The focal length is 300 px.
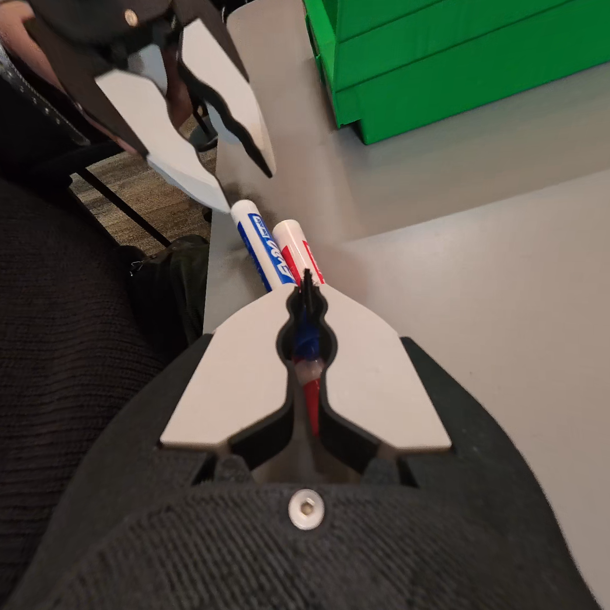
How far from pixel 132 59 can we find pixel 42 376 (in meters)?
0.204

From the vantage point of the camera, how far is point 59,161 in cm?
28.4

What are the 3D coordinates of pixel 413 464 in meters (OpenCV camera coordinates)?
(0.022, 0.033, 0.061)

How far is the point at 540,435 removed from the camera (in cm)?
12.8

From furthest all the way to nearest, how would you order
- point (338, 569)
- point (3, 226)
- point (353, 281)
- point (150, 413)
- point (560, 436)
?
point (3, 226) → point (353, 281) → point (560, 436) → point (150, 413) → point (338, 569)

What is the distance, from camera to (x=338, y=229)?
0.210 m

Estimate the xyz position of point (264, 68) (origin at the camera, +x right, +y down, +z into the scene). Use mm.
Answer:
(-47, -276, 346)

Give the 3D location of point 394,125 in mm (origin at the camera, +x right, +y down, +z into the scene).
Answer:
(68, -135, 223)

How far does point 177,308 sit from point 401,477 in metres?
0.283

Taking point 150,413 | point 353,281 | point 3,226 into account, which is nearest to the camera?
point 150,413

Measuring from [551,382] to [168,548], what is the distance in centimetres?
16.1

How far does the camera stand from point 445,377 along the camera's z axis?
3.21 inches

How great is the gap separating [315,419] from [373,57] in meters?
0.210

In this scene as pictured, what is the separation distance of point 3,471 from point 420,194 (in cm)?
29.7

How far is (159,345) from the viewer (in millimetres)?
258

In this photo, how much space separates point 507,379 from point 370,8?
20.3cm

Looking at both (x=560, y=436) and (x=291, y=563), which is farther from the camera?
(x=560, y=436)

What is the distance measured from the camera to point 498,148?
200 mm

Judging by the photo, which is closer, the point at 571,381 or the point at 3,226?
the point at 571,381

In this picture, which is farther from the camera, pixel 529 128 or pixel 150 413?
pixel 529 128

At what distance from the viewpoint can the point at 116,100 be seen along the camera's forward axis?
163mm

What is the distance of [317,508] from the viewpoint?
2.06 inches

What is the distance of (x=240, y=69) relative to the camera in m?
0.189
